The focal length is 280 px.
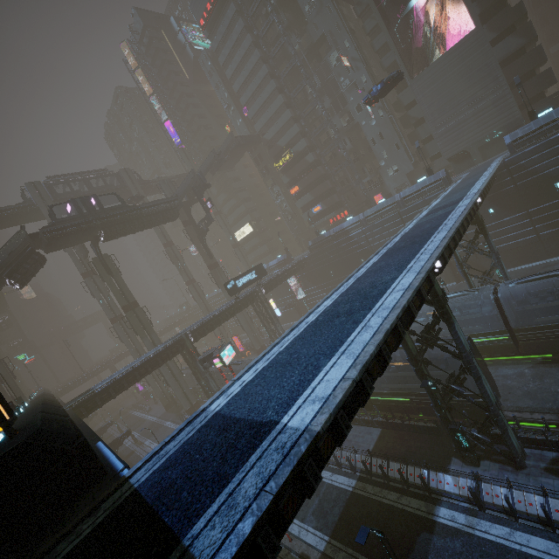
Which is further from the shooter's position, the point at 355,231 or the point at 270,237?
the point at 270,237

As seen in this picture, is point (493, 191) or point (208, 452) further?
point (493, 191)

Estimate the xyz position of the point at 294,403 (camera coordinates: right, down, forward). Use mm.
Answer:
(320, 2609, 5859)

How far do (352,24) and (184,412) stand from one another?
2885 inches

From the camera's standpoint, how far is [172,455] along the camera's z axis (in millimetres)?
6539

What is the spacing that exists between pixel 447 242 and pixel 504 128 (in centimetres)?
3857

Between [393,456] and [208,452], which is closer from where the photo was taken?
[208,452]

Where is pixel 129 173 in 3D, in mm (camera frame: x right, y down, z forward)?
(-30733, -21773, 57344)

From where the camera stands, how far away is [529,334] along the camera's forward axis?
19.4 m

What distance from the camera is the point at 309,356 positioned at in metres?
7.73

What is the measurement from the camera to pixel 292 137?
5434cm

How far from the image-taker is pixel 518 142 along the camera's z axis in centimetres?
2884

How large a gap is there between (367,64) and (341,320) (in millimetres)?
54398

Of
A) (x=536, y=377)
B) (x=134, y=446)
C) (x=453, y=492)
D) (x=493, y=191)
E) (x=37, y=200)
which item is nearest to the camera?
(x=453, y=492)

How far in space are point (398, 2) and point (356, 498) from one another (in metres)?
75.8

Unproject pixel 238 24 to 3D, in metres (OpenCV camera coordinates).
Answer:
(-7.51, -47.06, 51.66)

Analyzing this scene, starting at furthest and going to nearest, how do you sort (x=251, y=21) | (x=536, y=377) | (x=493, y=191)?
(x=251, y=21), (x=493, y=191), (x=536, y=377)

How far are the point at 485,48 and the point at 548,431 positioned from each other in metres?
43.4

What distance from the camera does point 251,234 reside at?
77812mm

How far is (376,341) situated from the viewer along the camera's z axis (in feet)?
21.3

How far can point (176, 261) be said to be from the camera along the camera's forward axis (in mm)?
58469

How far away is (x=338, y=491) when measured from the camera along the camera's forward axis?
17750 millimetres

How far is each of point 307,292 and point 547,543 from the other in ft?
150
